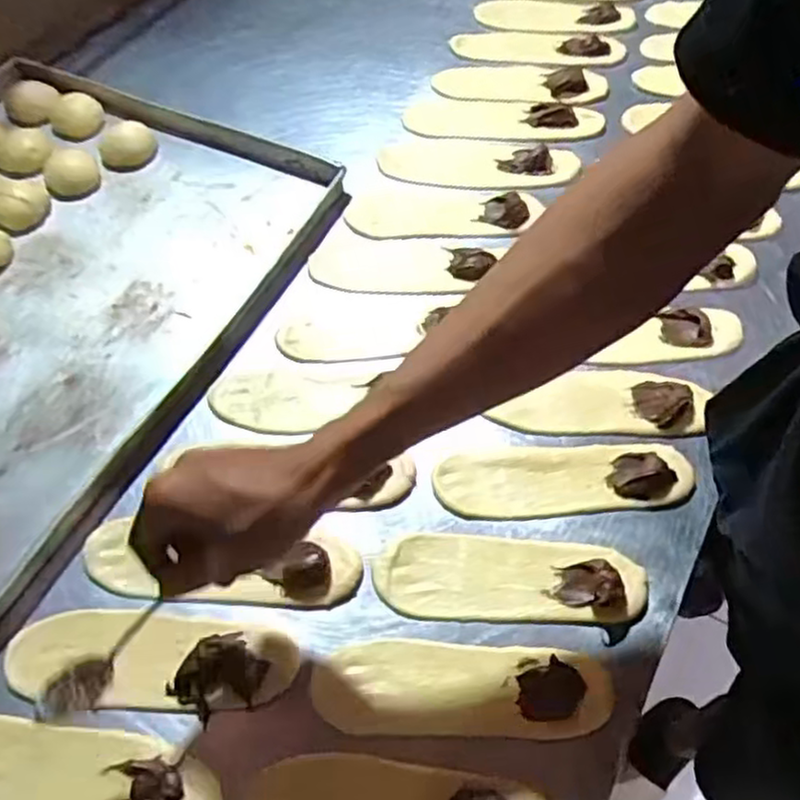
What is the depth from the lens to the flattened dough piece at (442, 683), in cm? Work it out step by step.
Edges: (309, 686), (613, 692)
Real size across the view ~ 21.5 cm
Size in pixels = sqrt((613 - 309)**2 + (692 - 686)**2) = 304 px
Focal length ~ 730 px
Distance = focal length * real size / size in pixels = 730 * 21.5 / 304 = 51.6 cm
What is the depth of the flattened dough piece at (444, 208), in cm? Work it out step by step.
Edges: (345, 211), (543, 211)
Real size across the view ~ 20.5 cm
Size in pixels = 543 - 345 = 198 px
Distance = focal length * real size / size in pixels = 730 * 20.5 / 198 = 75.6 cm
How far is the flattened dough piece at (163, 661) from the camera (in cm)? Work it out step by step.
Edges: (4, 651), (300, 668)
Real size across the view ~ 21.0 cm
Size in pixels = sqrt((300 - 4)**2 + (668 - 651)**2) = 296 px
Distance = focal length * real size / size in pixels = 730 * 21.0 / 296 = 51.8 cm
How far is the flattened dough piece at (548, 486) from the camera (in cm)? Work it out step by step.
Edges: (432, 486), (695, 479)
Real size across the view ~ 21.3 cm
Size in pixels = sqrt((695 - 432)**2 + (486 - 479)**2) = 263 px
Distance = focal length * real size / size in pixels = 730 * 21.3 / 263 = 59.1 cm
